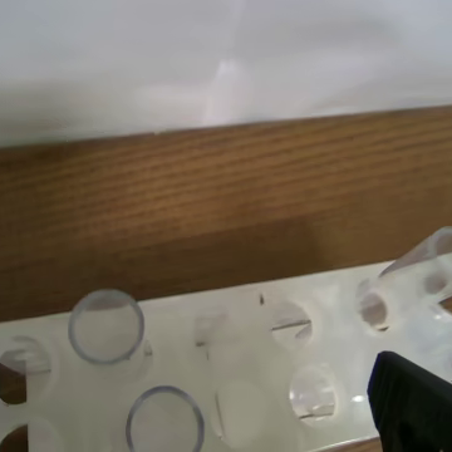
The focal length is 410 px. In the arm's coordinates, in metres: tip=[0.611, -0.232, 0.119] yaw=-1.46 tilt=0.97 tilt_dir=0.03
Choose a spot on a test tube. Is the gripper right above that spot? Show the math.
Test tube: pixel (98, 338)
Going straight down, the gripper lands at: (170, 392)
Error right in the picture ~ -0.024 m
Error up in the picture ~ 0.014 m
Picture right, in the arm's axes = (cos(yaw), sin(yaw)) = (cos(-1.46), sin(-1.46)) = (0.111, -0.994)
Picture up, in the arm's axes = (-sin(yaw), cos(yaw)) = (0.994, 0.111)
Move = error right * picture right + error up * picture up = -0.024 * (0.111, -0.994) + 0.014 * (0.994, 0.111) = (0.011, 0.025) m
Target = tip + move = (0.611, -0.232) + (0.011, 0.025) = (0.622, -0.207) m
Length of the move = sqrt(0.011**2 + 0.025**2) = 0.027 m
Lined up (within 0.02 m)? 0.027 >= 0.02, so no
